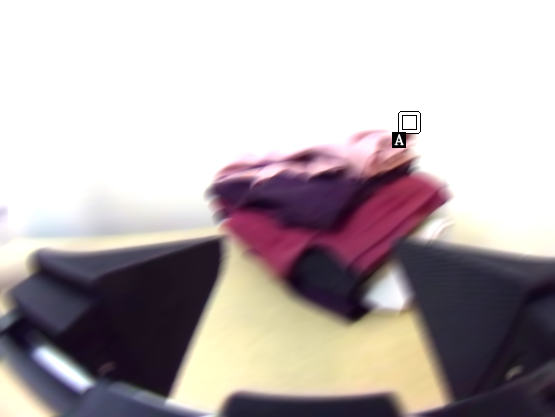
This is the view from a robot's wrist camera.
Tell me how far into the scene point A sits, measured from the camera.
Roughly 60cm
